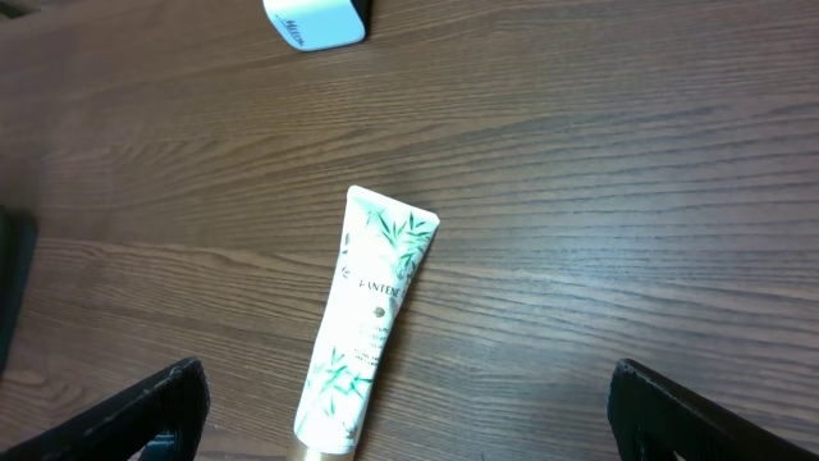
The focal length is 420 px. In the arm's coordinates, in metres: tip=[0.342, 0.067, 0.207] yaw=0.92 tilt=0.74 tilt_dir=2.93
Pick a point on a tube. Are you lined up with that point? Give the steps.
Tube: at (388, 231)
Where the gripper would land if lowered straight down: (517, 343)
Error right in the picture ≈ -0.084 m
Error up in the picture ≈ 0.078 m
Picture right, in the arm's axes = (cos(yaw), sin(yaw)) = (cos(0.92), sin(0.92)) = (0.606, 0.796)
Picture up, in the arm's axes = (-sin(yaw), cos(yaw)) = (-0.796, 0.606)
Move = error right · picture right + error up · picture up = -0.084 · (0.606, 0.796) + 0.078 · (-0.796, 0.606) = (-0.113, -0.020) m
Target = tip + move = (0.342, 0.067) + (-0.113, -0.020) = (0.229, 0.047) m
Distance to move = √((-0.113)² + (-0.020)²) = 0.115 m
Lined up (within 0.02 m)? 0.115 ≥ 0.02, so no
